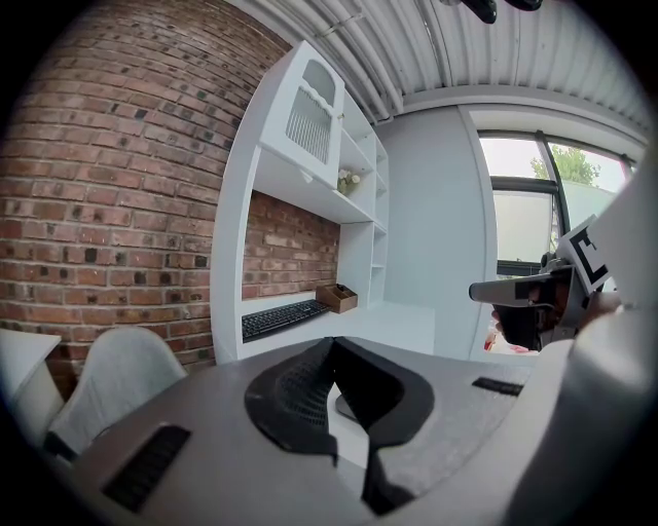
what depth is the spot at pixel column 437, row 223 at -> 110.8 cm.
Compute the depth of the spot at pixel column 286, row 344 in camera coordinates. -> 41.9 cm.
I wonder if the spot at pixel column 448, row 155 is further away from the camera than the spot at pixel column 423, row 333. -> Yes.
